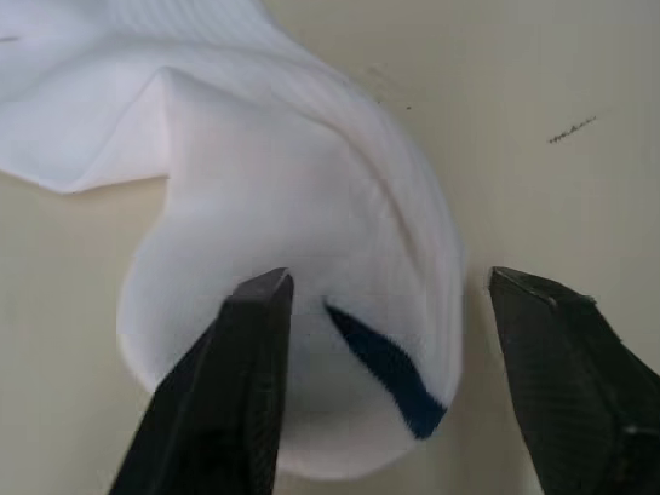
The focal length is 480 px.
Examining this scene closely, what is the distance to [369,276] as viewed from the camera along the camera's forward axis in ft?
0.323

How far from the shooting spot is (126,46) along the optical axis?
115 millimetres

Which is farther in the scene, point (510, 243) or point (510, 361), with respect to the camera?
point (510, 243)

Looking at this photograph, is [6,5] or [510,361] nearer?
[510,361]

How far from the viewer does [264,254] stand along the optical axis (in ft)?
0.335

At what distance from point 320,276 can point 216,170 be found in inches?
1.29

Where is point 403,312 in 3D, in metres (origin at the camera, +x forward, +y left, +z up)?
(0.095, -0.015, -0.013)

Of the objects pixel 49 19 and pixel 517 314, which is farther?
pixel 49 19

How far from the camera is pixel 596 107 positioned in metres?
0.131

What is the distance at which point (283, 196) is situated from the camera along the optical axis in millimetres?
103

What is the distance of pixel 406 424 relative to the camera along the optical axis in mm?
88

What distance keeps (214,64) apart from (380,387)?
8.0 centimetres

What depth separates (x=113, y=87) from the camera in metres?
0.110

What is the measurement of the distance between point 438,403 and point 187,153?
7.4cm

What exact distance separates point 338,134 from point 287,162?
13mm

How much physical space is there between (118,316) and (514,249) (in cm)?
8.8

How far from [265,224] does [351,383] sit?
37 mm

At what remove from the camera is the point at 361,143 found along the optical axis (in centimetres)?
10.4

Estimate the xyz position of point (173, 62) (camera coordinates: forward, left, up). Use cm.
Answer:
(11.1, 3.6, 4.3)

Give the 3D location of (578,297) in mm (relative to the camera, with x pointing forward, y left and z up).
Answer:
(77, -41, -8)

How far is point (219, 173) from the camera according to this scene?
0.346ft
